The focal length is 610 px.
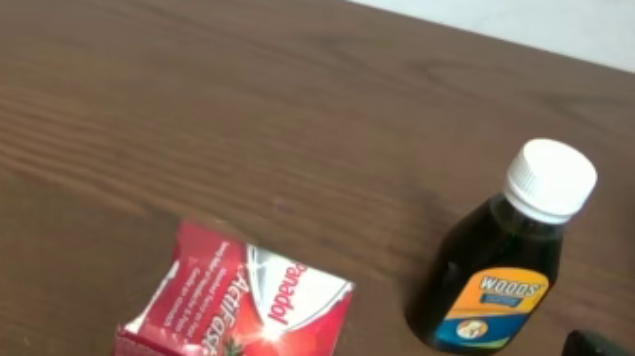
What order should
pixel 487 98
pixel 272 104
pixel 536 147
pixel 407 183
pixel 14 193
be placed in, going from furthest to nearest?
pixel 487 98, pixel 272 104, pixel 407 183, pixel 14 193, pixel 536 147

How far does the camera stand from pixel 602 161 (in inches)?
18.75

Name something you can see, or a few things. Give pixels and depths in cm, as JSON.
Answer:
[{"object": "white cap", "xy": [551, 181], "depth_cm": 24.5}, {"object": "red box", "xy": [238, 328], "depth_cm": 24.8}]

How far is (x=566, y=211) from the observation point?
0.25 m

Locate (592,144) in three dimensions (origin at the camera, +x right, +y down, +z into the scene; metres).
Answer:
(0.209, -0.027, 0.493)

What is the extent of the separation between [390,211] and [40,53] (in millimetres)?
273

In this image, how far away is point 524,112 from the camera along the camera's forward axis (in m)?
0.51

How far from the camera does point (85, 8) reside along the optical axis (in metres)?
0.49

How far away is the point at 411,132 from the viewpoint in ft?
1.48

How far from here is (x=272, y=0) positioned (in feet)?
1.87

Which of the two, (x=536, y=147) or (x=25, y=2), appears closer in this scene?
(x=536, y=147)

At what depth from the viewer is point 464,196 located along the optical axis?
0.41 meters

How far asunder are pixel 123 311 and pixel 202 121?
161 millimetres

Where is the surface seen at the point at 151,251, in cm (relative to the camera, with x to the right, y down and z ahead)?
(-8.6, 3.8, 31.2)

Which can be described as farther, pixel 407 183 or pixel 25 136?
pixel 407 183

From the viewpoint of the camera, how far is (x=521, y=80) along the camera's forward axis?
552mm

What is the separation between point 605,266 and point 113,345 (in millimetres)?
288

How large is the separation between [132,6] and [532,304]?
1.282ft
